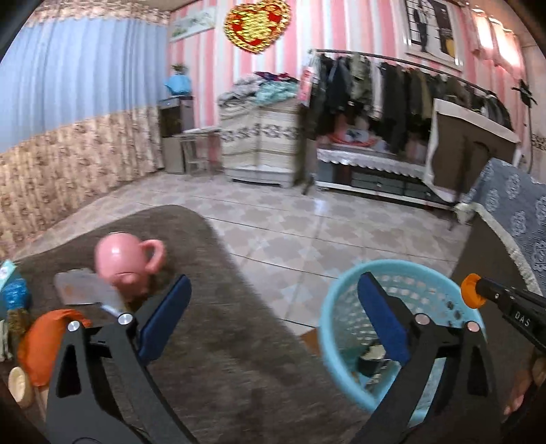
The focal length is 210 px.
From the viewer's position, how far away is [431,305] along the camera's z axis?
26.1 cm

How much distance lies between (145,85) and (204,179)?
5.354 ft

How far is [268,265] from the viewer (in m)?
1.05

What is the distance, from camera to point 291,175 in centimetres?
197.8

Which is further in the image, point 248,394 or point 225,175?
point 225,175

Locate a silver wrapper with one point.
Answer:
(87,290)

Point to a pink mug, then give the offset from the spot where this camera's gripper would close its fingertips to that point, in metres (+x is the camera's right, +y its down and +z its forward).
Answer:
[128,257], offset (-0.176, 0.014, 0.079)

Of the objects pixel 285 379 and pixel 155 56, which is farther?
pixel 155 56

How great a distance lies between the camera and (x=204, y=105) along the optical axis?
7.772 feet

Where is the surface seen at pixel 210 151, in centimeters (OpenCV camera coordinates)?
(-77.3, -81.0, 243.5)

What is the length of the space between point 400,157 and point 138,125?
10.021 ft

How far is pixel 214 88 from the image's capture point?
223.1 centimetres

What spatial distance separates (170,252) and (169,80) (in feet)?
9.30

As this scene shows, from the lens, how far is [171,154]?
2482 millimetres

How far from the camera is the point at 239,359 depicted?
0.545 ft

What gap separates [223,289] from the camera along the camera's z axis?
24.6cm

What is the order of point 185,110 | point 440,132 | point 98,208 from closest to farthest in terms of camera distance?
point 440,132 → point 98,208 → point 185,110

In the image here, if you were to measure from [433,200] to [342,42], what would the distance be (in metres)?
1.86

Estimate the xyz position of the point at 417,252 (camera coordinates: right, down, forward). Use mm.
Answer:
(908, 219, 1096)
